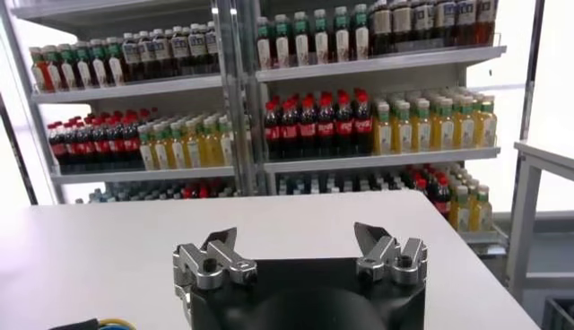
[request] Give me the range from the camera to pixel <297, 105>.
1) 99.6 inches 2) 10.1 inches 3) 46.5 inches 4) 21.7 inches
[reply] 3
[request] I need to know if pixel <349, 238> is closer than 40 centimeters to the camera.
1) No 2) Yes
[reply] 1
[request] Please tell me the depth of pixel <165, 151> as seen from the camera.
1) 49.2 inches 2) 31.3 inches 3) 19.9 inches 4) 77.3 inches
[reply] 1
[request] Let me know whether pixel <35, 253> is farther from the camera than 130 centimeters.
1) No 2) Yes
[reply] 1
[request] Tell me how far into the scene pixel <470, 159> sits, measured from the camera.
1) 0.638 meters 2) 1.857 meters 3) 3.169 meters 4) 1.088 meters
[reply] 4
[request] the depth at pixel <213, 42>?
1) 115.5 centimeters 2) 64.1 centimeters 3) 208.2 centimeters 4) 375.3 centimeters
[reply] 1
